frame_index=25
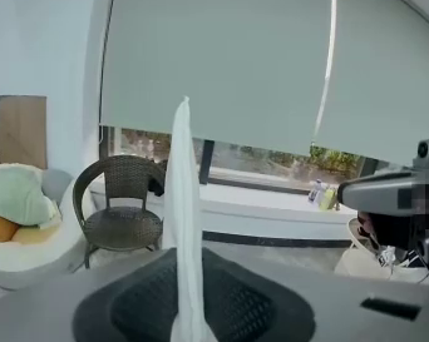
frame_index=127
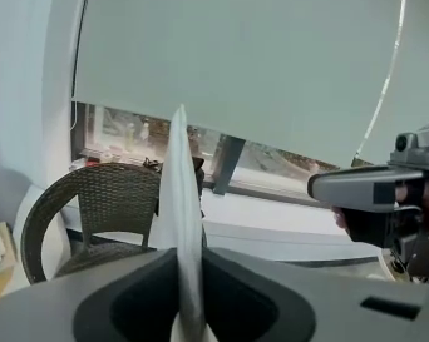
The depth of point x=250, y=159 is 1422 millimeters.
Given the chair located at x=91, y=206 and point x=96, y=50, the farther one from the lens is point x=96, y=50.
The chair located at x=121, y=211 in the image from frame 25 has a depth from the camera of 1080 millimeters.
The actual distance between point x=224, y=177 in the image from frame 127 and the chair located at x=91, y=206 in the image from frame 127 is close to 758 millimeters.
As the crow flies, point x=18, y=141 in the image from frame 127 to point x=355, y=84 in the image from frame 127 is 1824 millimeters.
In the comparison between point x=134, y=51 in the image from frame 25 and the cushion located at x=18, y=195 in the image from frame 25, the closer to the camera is the cushion located at x=18, y=195 in the image from frame 25.
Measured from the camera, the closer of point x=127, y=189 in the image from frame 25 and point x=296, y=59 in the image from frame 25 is point x=127, y=189 in the image from frame 25.
